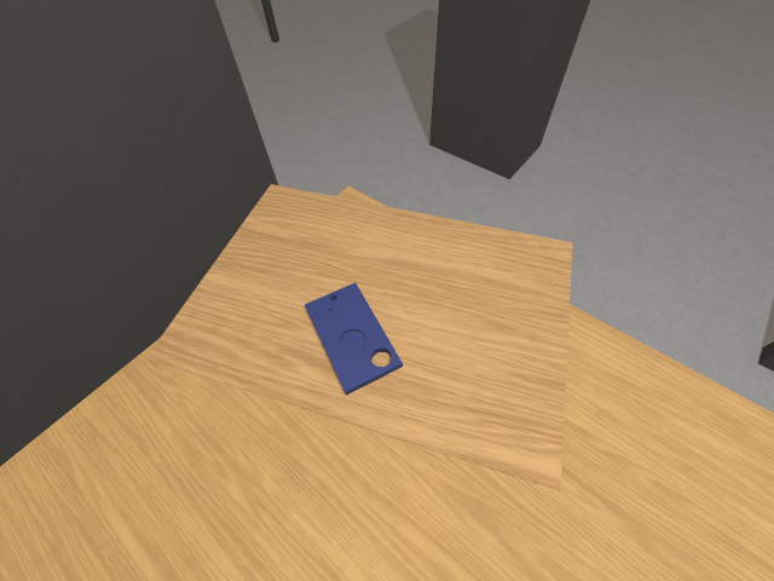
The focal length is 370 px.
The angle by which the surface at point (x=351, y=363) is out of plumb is 90°.
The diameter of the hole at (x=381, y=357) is 1.1 inches.
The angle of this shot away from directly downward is 34°.
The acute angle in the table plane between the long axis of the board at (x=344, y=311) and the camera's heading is 24°.
